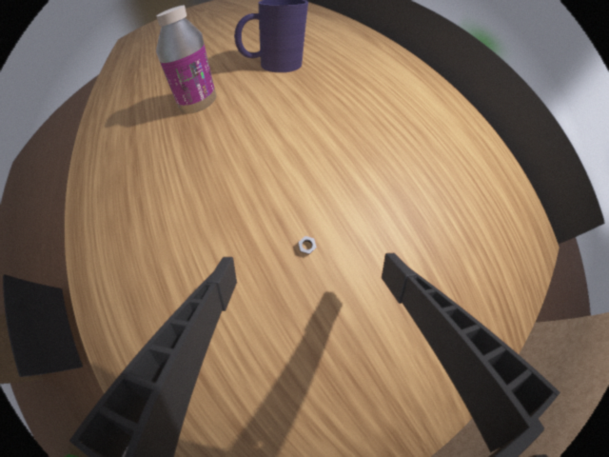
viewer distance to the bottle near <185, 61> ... 148 millimetres
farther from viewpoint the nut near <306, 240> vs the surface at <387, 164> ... the surface at <387, 164>
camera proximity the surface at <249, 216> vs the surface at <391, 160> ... the surface at <249, 216>
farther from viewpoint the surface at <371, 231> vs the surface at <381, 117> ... the surface at <381, 117>
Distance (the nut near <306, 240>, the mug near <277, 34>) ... 265 millimetres
